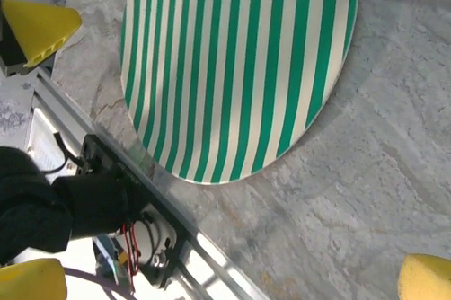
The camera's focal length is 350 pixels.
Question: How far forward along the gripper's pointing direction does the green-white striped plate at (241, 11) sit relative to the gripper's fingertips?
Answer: approx. 20.5 centimeters

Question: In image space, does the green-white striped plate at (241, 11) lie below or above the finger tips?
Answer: above

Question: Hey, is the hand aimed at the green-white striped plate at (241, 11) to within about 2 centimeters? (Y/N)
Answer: N

